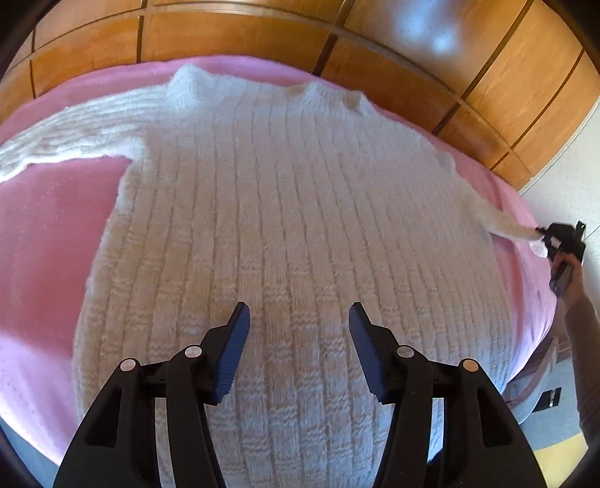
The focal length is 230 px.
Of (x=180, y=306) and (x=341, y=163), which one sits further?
(x=341, y=163)

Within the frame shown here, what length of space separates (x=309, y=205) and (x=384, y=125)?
20.7cm

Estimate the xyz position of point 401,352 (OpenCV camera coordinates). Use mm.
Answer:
(35, 35, 68)

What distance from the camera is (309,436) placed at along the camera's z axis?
3.50 inches

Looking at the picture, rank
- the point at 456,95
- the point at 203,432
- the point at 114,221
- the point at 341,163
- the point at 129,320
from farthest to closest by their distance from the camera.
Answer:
the point at 456,95 > the point at 341,163 > the point at 114,221 > the point at 129,320 > the point at 203,432

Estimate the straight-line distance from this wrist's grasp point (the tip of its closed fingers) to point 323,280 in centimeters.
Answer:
2.3

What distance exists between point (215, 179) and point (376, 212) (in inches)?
5.13

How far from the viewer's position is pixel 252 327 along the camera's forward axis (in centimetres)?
11.2

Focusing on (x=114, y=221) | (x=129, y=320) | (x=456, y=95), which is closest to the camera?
(x=129, y=320)

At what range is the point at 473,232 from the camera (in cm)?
24.1

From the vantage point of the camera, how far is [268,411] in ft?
0.30

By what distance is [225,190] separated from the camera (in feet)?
0.49

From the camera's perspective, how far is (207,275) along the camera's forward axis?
12.0 centimetres

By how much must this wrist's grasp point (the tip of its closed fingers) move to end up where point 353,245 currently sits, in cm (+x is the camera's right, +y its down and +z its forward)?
(3.7, -3.8, 2.9)

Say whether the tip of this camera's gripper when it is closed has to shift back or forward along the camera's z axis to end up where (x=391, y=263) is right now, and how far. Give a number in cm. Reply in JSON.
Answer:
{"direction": "forward", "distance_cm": 3.3}

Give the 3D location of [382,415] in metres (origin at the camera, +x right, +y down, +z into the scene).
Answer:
(0.047, 0.096, 0.103)

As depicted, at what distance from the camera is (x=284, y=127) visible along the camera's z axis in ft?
0.67

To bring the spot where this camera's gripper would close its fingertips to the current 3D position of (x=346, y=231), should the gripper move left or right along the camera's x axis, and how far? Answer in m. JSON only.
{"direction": "right", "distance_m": 0.033}

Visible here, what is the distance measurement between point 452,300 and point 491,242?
0.18 m

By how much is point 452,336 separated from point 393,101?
0.49 m

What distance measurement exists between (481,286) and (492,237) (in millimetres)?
132

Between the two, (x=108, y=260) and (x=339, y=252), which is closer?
(x=108, y=260)

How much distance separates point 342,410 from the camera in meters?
0.10

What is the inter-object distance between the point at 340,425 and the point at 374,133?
0.976ft

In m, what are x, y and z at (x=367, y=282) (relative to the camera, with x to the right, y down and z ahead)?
(0.044, 0.021, 0.147)

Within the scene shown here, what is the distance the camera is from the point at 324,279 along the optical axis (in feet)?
0.45
